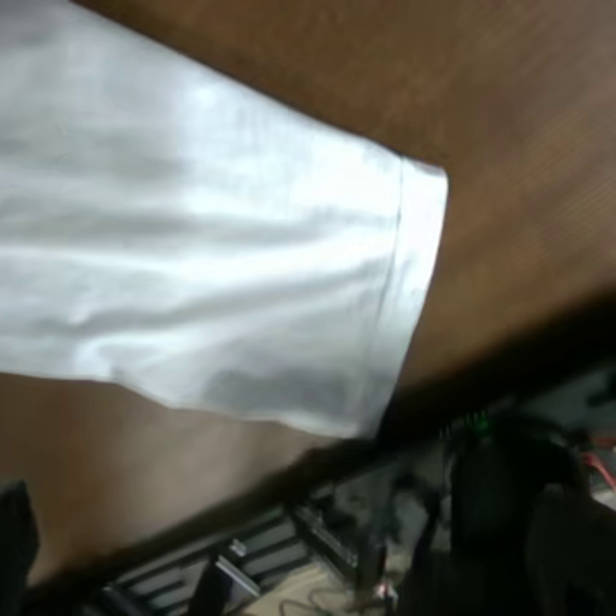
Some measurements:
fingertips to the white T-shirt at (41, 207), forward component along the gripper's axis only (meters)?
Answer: 0.229 meters
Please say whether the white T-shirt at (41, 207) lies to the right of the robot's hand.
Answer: nope
